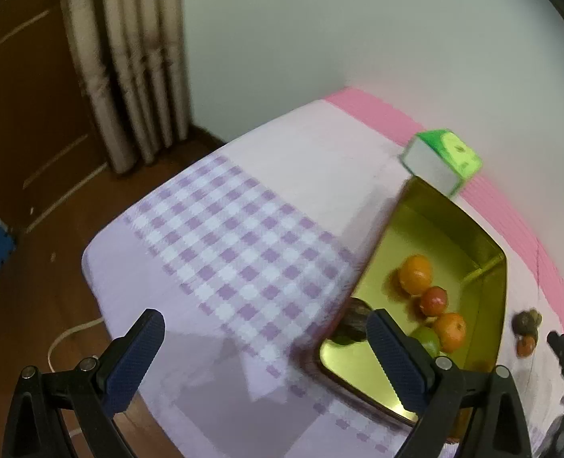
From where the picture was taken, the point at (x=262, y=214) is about 25.1 centimeters away.
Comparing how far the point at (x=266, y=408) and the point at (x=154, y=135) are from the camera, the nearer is the point at (x=266, y=408).
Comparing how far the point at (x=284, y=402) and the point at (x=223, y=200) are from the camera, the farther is the point at (x=223, y=200).
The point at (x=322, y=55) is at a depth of 48.5 centimeters.
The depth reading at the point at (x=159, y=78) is 72.1 centimeters.
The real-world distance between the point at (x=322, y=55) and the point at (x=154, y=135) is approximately 75.4 centimeters.
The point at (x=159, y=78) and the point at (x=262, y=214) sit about 85.1 centimeters from each other.
